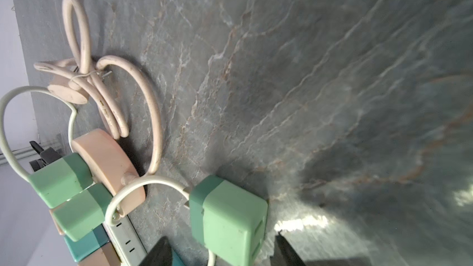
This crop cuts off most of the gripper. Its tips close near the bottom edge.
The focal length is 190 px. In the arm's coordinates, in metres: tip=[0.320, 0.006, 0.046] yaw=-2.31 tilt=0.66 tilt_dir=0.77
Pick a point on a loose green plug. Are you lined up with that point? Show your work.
Loose green plug: pixel (229, 222)
Spot straight below the gripper: (234, 232)
Offset right in the picture ≈ -0.004 m
Offset up in the picture ≈ 0.004 m
Picture right, in the arm's axes = (cos(yaw), sin(yaw)) = (cos(-2.31), sin(-2.31)) = (-0.674, -0.739)
Picture up, in the arm's axes = (-sin(yaw), cos(yaw)) = (0.739, -0.674)
Move = offset right × picture right + offset up × picture up = -0.004 × (-0.674, -0.739) + 0.004 × (0.739, -0.674) = (0.006, 0.000) m
New position = tip + move = (0.320, 0.006) + (0.006, 0.000) = (0.326, 0.006) m
Distance to move = √(0.006² + 0.000²) = 0.006 m
Lined up (within 0.02 m)? 0.006 < 0.02, so yes
